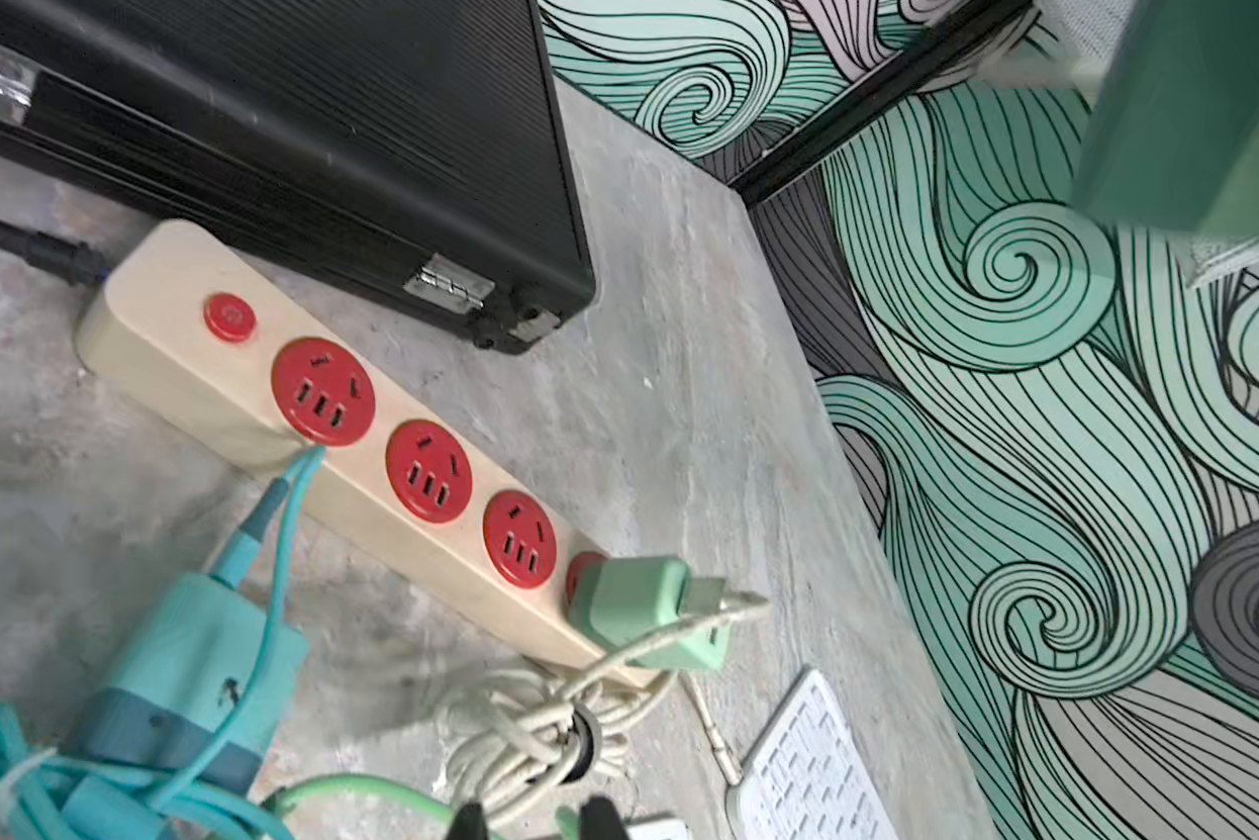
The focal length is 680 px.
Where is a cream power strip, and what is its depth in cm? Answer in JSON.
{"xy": [194, 334], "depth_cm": 20.2}
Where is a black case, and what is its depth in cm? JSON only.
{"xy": [275, 43], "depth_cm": 22.3}
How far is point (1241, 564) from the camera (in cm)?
53.0
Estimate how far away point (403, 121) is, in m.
0.26
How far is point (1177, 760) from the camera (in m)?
0.55
